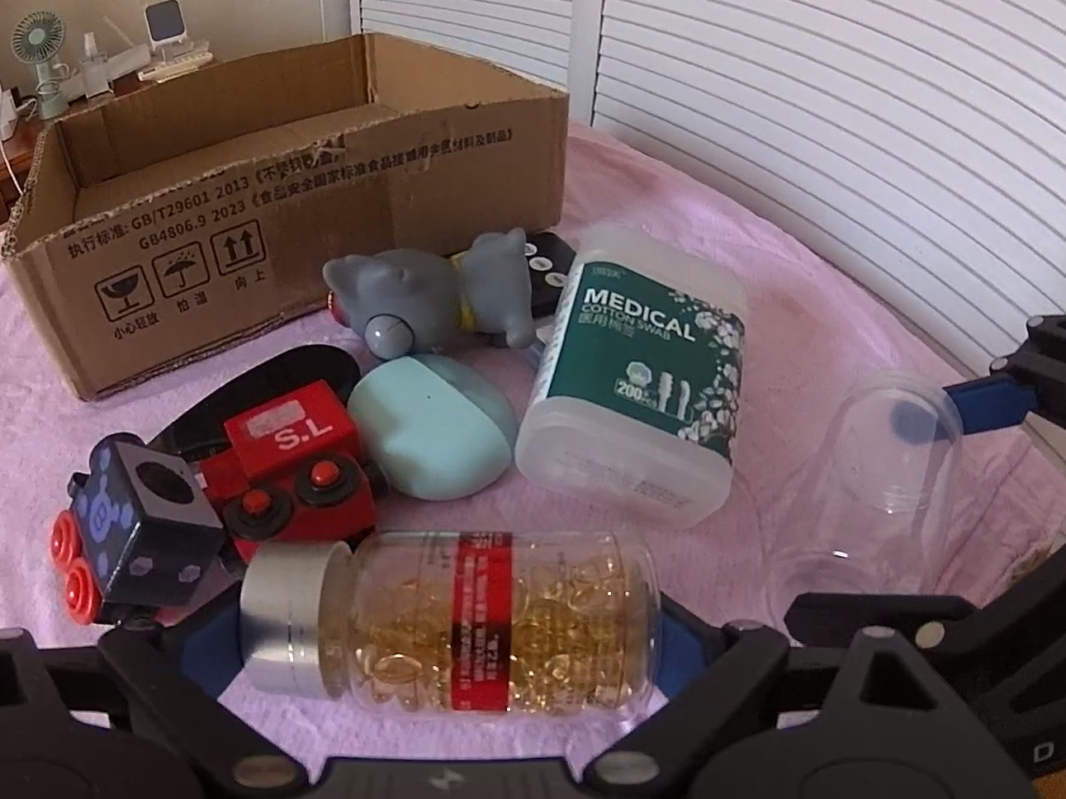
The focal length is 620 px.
**Question:** Say someone nudges the fan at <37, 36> straight away from the middle of the picture. Would it slide right or left?
**Answer:** Left.

**Question:** Suppose a light puff of air blows the silver cap at <289, 576> slightly toward the camera's right. Do the silver cap at <289, 576> and the fan end up closer together or further apart?
**Answer:** Further apart.

**Question:** With one ping from a sonar on the camera, would it pick up the echo off the fan after the one off the jar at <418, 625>?
**Answer:** Yes.

**Question:** To crop the jar out of the photo while keeping the fan, which edge should you trim from: bottom or top?
**Answer:** Bottom.

**Question:** In 'the fan is ___ the camera than the jar', which phrase, farther from or closer to, would make the sentence wrong?
**Answer:** Closer to.

**Question:** If someone viewed this photo upside down, would the fan look higher than the jar to them?
**Answer:** No.

